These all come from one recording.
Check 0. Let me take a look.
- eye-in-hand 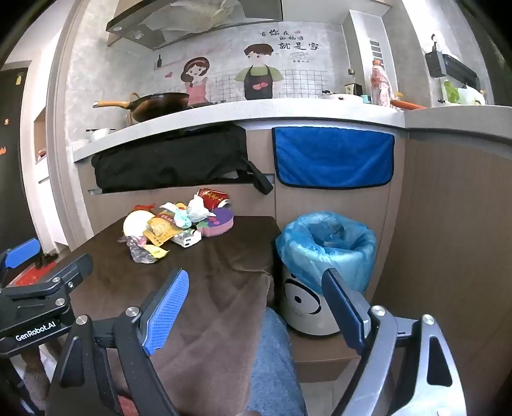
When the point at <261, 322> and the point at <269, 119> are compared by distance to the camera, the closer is the point at <261, 322>.
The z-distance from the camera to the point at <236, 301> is 28.5 cm.
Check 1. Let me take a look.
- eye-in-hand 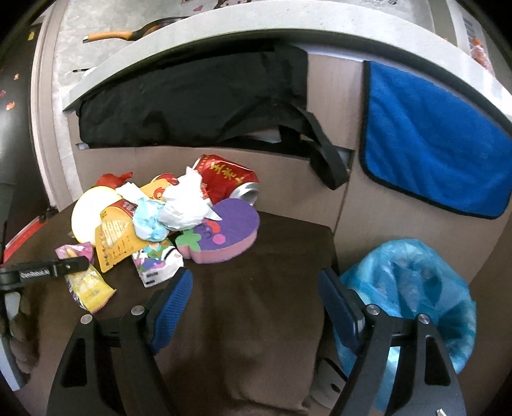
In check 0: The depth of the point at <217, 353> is 19.7 cm.
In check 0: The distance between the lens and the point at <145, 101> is 66.4 cm.
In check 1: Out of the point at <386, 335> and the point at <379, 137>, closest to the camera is the point at <386, 335>.
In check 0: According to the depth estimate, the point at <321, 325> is 42.3 cm from the camera.
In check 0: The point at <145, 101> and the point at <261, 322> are 91.6 cm apart.
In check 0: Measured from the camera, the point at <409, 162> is 43.3 cm away.
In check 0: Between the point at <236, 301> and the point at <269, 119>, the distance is 45.3 cm.
